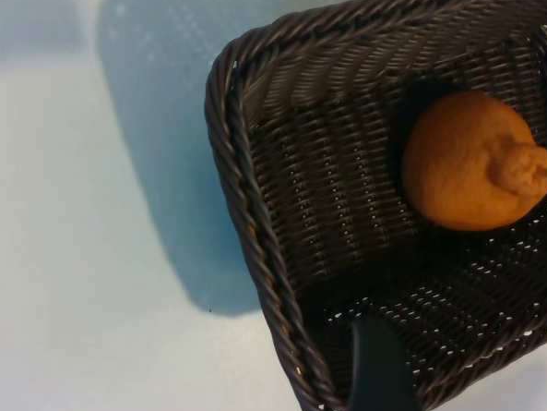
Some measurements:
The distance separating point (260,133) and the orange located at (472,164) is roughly 13.7 cm.
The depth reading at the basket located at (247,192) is 22.8 cm.
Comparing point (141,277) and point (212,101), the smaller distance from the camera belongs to point (212,101).
